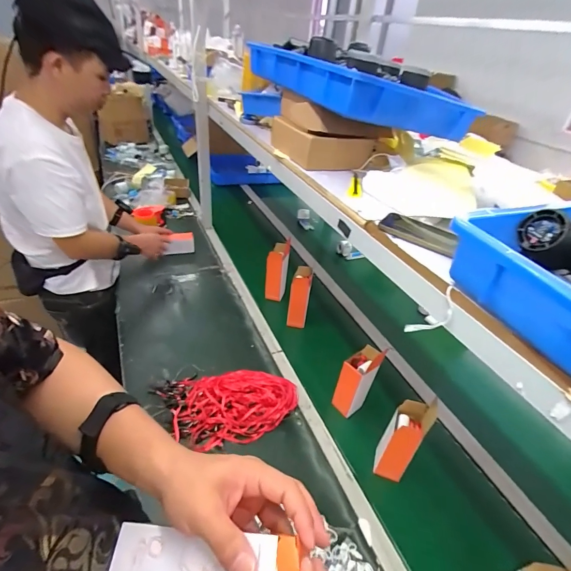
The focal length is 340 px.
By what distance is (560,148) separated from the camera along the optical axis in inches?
83.61

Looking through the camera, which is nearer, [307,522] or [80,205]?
[307,522]

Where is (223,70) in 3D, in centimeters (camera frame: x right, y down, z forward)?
(-23.5, -81.9, 129.2)

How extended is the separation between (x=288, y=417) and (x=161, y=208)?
45.39 inches

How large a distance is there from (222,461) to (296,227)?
1598 mm

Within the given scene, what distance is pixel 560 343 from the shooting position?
333 mm

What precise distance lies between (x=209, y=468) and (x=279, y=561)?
9.2 centimetres

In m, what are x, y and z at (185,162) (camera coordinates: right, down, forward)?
(-0.719, -0.883, 2.437)

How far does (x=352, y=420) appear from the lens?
1.035 metres

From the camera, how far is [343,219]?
2.056 feet

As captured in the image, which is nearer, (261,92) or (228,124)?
(261,92)

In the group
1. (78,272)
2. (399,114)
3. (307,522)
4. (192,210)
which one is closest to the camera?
(307,522)

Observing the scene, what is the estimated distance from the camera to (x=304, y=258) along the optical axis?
1.526 metres

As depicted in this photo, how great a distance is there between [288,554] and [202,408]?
0.614 metres

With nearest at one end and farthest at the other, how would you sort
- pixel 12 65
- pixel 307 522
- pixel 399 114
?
pixel 307 522 < pixel 399 114 < pixel 12 65

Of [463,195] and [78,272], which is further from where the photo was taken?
[78,272]

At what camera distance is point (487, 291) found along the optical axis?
0.383 m

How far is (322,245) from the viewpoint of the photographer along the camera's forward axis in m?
1.686

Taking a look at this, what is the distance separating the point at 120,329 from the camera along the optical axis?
1.036 m

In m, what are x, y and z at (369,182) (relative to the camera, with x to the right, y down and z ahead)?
(0.173, -0.212, 0.698)

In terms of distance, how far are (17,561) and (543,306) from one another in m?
0.478

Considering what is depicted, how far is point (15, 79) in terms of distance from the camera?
832 mm

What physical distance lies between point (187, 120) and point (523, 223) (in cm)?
268.4
